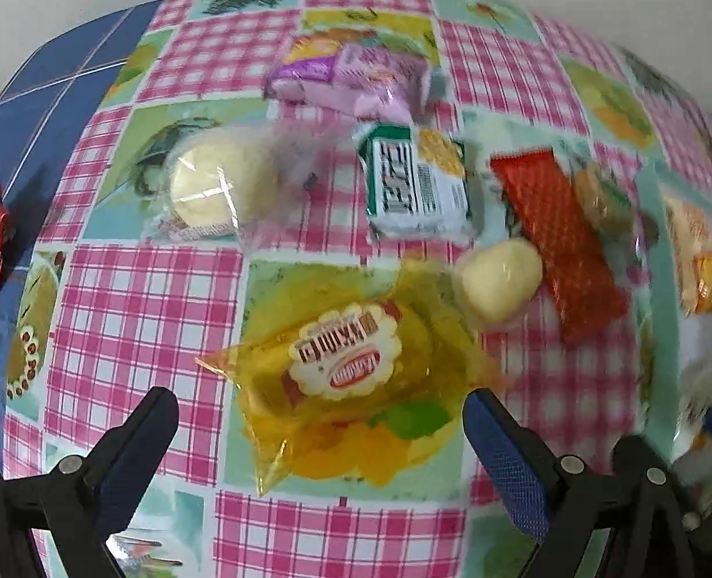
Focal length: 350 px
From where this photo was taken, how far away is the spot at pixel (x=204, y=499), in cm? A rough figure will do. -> Approx. 14 centimeters.
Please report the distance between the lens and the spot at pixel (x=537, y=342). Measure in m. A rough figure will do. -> Approx. 0.17 meters.
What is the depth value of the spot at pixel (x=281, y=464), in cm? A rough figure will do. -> Approx. 15 centimeters.
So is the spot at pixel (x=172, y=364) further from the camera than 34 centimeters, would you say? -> No.
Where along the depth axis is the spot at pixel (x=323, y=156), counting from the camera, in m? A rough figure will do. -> Approx. 0.20 meters.
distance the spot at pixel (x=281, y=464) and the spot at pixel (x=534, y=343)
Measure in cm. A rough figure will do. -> Approx. 14 centimeters.
